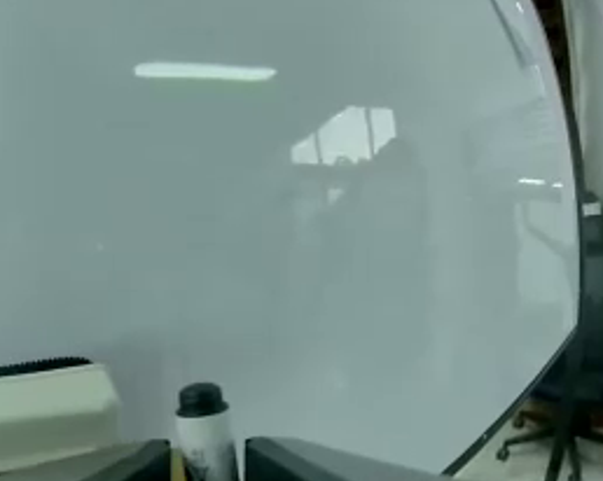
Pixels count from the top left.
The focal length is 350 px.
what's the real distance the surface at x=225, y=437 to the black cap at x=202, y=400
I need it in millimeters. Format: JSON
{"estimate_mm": 14}
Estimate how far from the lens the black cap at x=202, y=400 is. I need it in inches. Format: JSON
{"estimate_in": 3.7}
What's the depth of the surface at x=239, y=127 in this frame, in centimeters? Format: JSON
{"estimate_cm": 17.2}
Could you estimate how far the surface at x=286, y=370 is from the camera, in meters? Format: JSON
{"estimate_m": 0.188}
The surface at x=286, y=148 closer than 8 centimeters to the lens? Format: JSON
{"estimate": false}
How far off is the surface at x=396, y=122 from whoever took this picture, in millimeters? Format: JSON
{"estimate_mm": 265}
